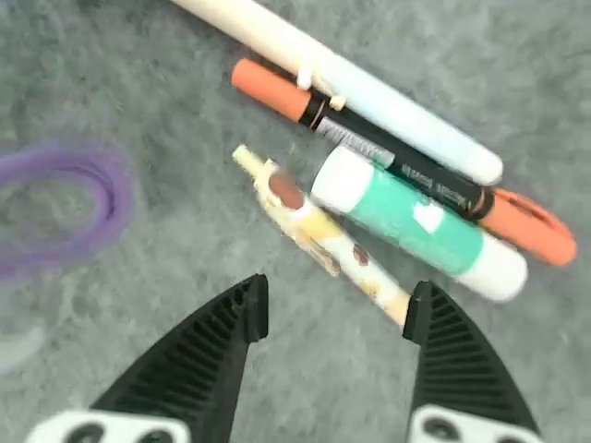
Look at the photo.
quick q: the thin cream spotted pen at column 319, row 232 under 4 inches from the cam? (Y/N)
N
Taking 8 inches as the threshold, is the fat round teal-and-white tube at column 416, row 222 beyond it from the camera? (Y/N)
N
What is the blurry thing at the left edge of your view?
It is a rounded purple loop, but it is too blurred to tell what it belongs to.
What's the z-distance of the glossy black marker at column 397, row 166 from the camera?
5.8 inches
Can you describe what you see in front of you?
Several pens and tubes lie side by side at a slant on a mottled grey surface, including a black marker with orange ends, a teal-and-white tube, a long pale pen and a cream pen with brown spots. A blurry purple loop is on the left. My two black gripper fingers reach in from the bottom.
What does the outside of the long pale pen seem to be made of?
Smooth plastic
